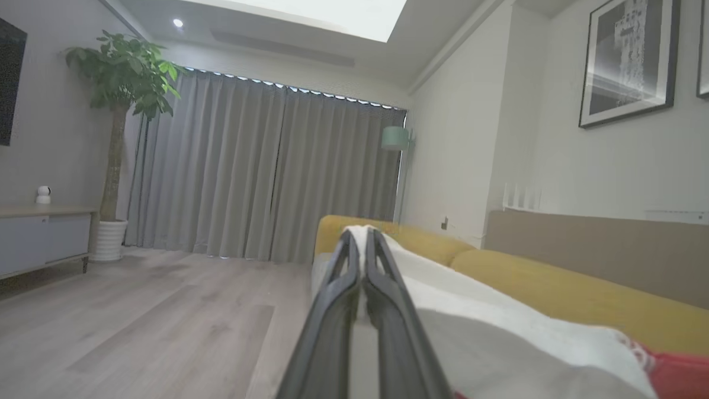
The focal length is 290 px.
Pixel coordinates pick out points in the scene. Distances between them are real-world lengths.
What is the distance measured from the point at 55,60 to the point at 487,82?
3101 mm

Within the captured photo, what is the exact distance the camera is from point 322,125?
356.5 cm

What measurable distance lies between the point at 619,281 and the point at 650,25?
110.3 centimetres

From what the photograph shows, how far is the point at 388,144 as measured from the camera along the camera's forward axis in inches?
123.05

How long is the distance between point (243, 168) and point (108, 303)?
1.979 meters

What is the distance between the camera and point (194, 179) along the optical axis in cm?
333.5

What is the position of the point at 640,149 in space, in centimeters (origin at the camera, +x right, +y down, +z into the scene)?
(120.3, -21.2, 115.4)

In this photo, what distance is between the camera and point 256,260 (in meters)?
3.357

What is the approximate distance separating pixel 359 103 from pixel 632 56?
9.044 feet

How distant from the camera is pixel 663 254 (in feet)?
2.604

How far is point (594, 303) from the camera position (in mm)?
717

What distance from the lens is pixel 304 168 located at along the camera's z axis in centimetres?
351.8

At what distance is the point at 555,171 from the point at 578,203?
0.247m

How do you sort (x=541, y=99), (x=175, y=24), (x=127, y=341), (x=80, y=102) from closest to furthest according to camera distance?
(x=127, y=341), (x=541, y=99), (x=80, y=102), (x=175, y=24)

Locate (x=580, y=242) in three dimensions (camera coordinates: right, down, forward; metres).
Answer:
(0.881, 0.165, 1.081)

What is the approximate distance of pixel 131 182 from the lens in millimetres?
3244

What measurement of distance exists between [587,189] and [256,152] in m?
3.141

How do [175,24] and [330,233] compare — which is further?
[175,24]

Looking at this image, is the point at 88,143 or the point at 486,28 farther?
the point at 88,143

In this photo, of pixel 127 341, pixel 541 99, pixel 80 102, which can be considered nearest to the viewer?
pixel 127 341

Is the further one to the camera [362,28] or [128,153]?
[128,153]

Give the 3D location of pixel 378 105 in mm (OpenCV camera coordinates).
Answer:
(297, -1175, 3682)

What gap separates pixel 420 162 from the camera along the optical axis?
2.987m
